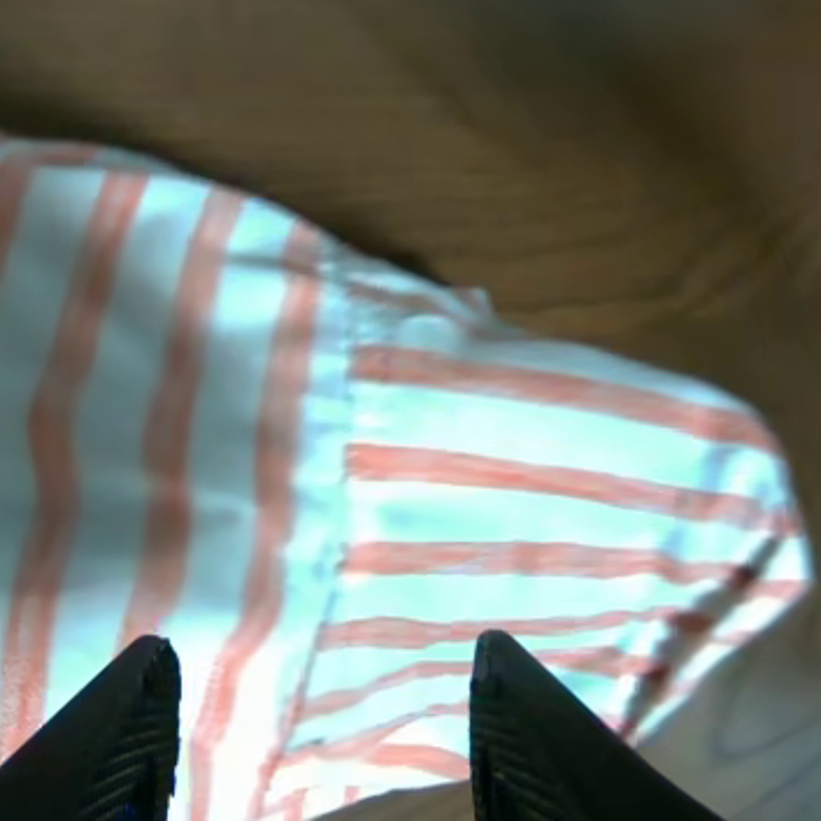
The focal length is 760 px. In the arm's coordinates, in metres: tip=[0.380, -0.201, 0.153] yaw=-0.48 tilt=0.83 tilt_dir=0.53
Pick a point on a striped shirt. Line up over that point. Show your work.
Striped shirt: pixel (94, 403)
Spot straight below the gripper: (82, 620)
Error right in the picture ≈ 0.000 m
Error up in the picture ≈ 0.055 m
Picture right, in the arm's axes = (cos(yaw), sin(yaw)) = (cos(-0.48), sin(-0.48)) = (0.887, -0.462)
Picture up, in the arm's axes = (-sin(yaw), cos(yaw)) = (0.462, 0.887)
Move = error right × picture right + error up × picture up = 0.000 × (0.887, -0.462) + 0.055 × (0.462, 0.887) = (0.025, 0.049) m
New position = tip + move = (0.380, -0.201) + (0.025, 0.049) = (0.405, -0.152) m
Distance to move = √(0.025² + 0.049²) = 0.055 m
Lined up before the move (within 0.02 m)? 0.055 ≥ 0.02, so no
